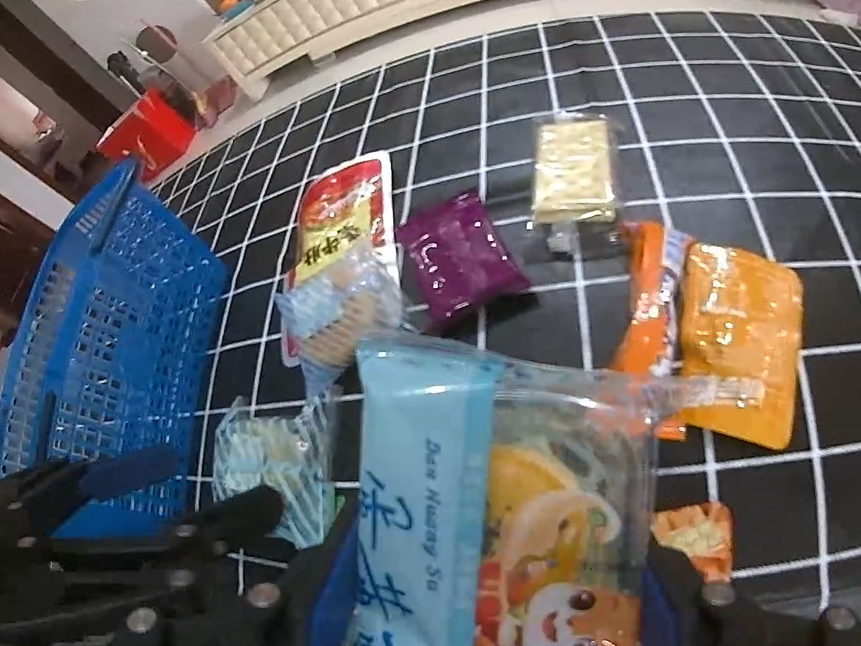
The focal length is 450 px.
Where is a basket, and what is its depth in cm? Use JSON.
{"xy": [110, 345], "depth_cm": 19.4}
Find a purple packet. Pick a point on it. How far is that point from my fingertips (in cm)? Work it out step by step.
Where the fingertips would meet: pixel (494, 513), depth ≈ 12.9 cm
Purple packet: pixel (460, 262), depth ≈ 23.0 cm
Forward = object depth − fingertip depth = 23.0 − 12.9 = 10.1 cm
Right of the fingertips ≈ -1.7 cm
Down from the fingertips ≈ -10.3 cm
Total distance = √(forward² + right² + down²) = √(10.1² + (-1.7)² + (-10.3)²) = 14.5 cm
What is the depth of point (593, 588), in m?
0.088
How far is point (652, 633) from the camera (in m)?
0.078
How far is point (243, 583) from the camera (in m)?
0.223
